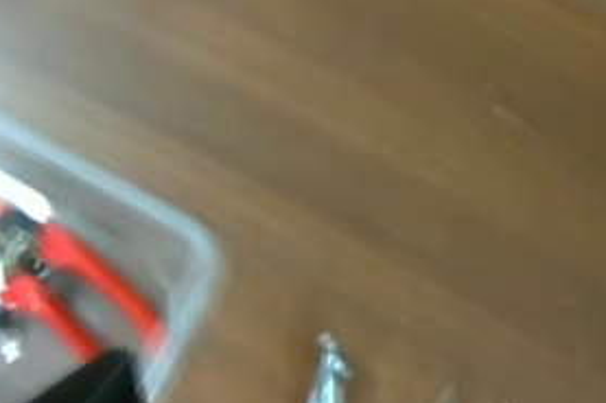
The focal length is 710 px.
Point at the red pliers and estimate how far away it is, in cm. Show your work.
Position in the image: (38, 248)
Opposite edges: (8, 324), (42, 223)
Apparent size = √((42 - 8)² + (324 - 223)²) = 107 px
Actual size ≈ 5.8 cm
Depth = focal length · actual size / apparent size = 710 · 5.8 / 107 = 38.5 cm
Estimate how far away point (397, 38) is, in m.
0.484
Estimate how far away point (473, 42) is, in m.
0.491
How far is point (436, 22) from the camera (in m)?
0.493
